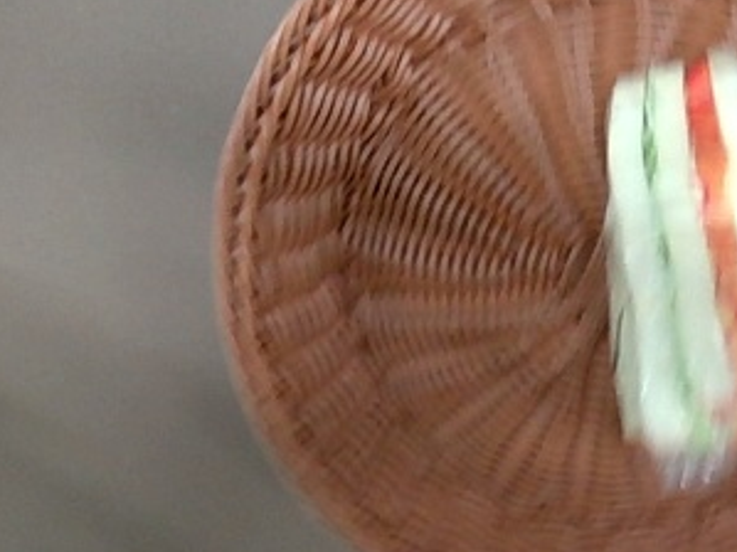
Distance of the spot at pixel (439, 545) from the lens? [m] 0.386
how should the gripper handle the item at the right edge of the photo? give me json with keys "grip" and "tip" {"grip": "gentle", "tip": "close slowly on its sides and don't squeeze hard, so it doesn't get squashed"}
0.14 m — is the sandwich at (711, 259) closer than that to the camera? No.
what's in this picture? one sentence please a slightly blurry view of a round reddish-brown wicker basket on a grey surface, with what looks like a wrapped sandwich in it at the right edge.
Say the depth of the basket at (400, 282). [m] 0.400
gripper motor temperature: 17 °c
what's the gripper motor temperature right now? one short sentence the gripper motor is at 17 °c.
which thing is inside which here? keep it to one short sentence the sandwich is in the wicker basket.
Is the separation between the spot at pixel (279, 178) and the camera under 0.9 m? Yes.
